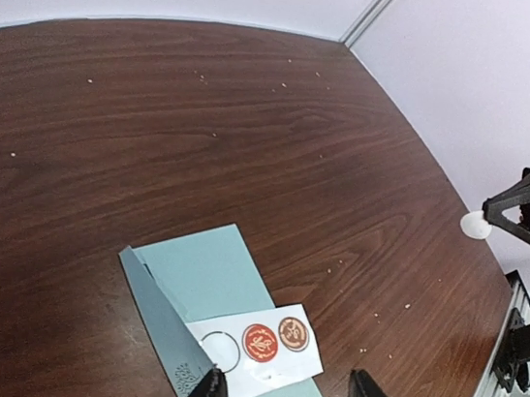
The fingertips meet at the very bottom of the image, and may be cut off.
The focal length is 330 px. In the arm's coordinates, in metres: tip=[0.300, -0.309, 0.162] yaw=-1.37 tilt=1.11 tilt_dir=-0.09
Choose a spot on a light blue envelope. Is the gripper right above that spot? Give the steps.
Light blue envelope: at (200, 276)
Spot straight below the gripper: (180, 395)
Error right in the picture ≈ 0.005 m
Error up in the picture ≈ 0.098 m
Picture right, in the arm's axes = (cos(yaw), sin(yaw)) = (cos(-1.37), sin(-1.37)) = (0.199, -0.980)
Picture up, in the arm's axes = (-sin(yaw), cos(yaw)) = (0.980, 0.199)
Move = error right × picture right + error up × picture up = 0.005 × (0.199, -0.980) + 0.098 × (0.980, 0.199) = (0.097, 0.015) m
Target = tip + move = (0.300, -0.309) + (0.097, 0.015) = (0.397, -0.294) m
Length of the move = √(0.097² + 0.015²) = 0.098 m
Lined up (within 0.02 m)? 0.098 ≥ 0.02, so no
